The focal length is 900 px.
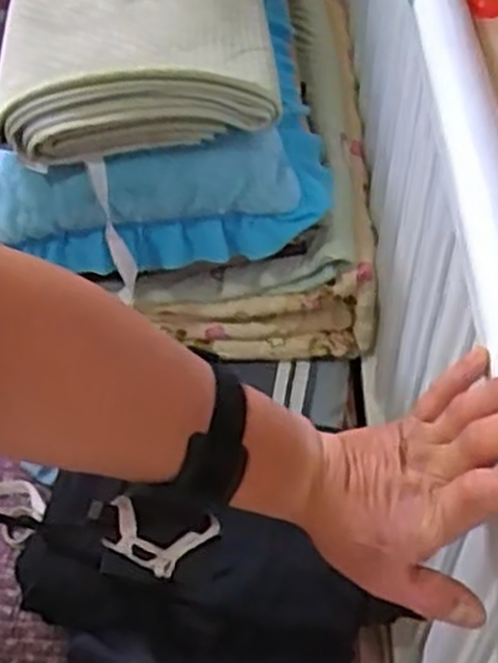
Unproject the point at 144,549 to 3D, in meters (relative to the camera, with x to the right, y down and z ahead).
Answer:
(-0.054, 0.112, 0.467)

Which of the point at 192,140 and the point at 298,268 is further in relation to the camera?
the point at 298,268

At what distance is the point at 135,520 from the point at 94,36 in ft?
1.923

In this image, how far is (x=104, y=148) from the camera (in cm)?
85.9

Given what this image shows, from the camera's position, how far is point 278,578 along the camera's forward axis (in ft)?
2.874

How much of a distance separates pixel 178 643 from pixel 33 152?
0.482m

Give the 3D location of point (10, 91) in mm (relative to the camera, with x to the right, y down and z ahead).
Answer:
(-235, -236, 860)

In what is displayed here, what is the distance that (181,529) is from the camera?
18.44 inches

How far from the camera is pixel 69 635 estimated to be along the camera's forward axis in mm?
837

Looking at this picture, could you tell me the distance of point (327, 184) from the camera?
0.968 metres

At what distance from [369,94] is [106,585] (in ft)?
2.407

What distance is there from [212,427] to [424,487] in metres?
0.115

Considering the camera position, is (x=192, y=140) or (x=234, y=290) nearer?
(x=192, y=140)

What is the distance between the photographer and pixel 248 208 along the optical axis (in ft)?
3.014

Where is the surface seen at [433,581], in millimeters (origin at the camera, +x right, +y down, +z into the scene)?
(95, 129, 478)

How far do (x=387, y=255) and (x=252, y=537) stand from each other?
15.39 inches

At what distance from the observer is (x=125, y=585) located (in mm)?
835

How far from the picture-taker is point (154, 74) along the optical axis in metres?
0.833

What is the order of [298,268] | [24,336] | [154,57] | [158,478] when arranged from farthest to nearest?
1. [298,268]
2. [154,57]
3. [158,478]
4. [24,336]

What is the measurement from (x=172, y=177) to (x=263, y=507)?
1.562ft

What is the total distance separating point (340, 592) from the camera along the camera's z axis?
87.5 centimetres

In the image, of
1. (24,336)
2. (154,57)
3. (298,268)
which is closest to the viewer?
(24,336)
